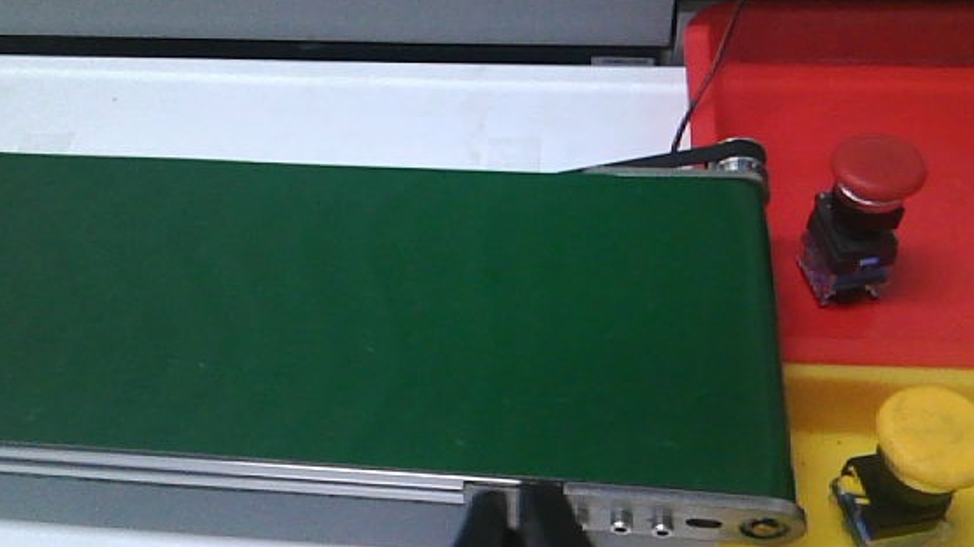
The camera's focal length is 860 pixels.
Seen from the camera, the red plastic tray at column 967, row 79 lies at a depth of 50.1 cm.
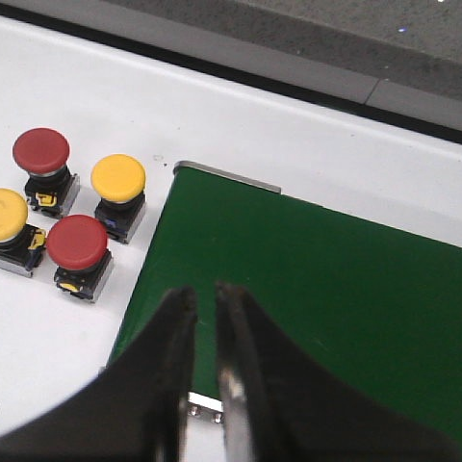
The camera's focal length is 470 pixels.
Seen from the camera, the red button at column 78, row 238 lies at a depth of 30.1 cm.
